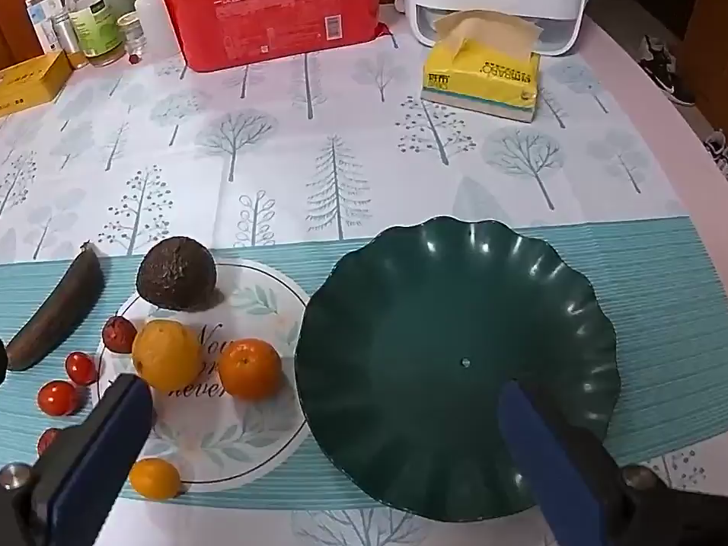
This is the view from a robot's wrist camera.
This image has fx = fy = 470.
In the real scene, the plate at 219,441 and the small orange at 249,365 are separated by 6 cm, point to point.
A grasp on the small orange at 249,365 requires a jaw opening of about 4 cm.
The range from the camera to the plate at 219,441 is 31 cm.
